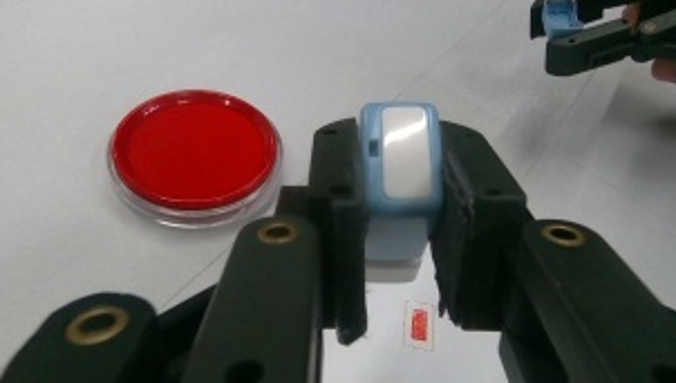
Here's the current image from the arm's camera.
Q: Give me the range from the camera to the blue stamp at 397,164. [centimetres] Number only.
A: 10.0
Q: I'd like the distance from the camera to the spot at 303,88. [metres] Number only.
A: 0.295
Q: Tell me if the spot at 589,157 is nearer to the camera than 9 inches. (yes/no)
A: No
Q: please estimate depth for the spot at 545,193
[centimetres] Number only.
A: 27.1
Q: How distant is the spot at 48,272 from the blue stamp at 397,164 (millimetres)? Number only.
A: 165
